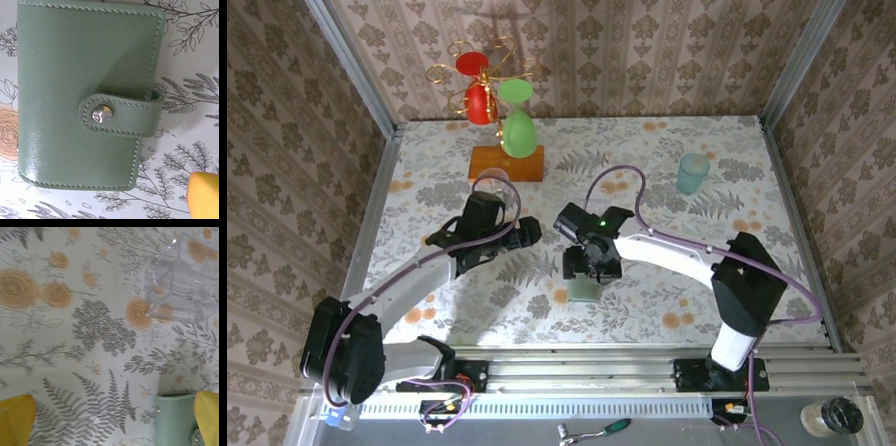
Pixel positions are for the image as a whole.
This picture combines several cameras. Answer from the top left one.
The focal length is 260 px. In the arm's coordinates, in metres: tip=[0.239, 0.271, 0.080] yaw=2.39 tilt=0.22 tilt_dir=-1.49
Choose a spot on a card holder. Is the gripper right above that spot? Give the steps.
Card holder: pixel (72, 60)
Spot straight below the gripper: (102, 131)
Offset right in the image ~ -0.015 m
Offset up in the image ~ 0.037 m
Image right, in the arm's axes = (cos(yaw), sin(yaw)) = (cos(2.39), sin(2.39)) = (-0.731, 0.683)
Image up, in the arm's axes = (-sin(yaw), cos(yaw)) = (-0.683, -0.731)
Move = offset right * image right + offset up * image up = -0.015 * (-0.731, 0.683) + 0.037 * (-0.683, -0.731) = (-0.014, -0.037) m
New position = tip + move = (0.239, 0.271) + (-0.014, -0.037) = (0.225, 0.234) m
Length of the move = sqrt((-0.014)**2 + (-0.037)**2) = 0.040 m
Lined up (within 0.02 m)? 0.040 >= 0.02, so no
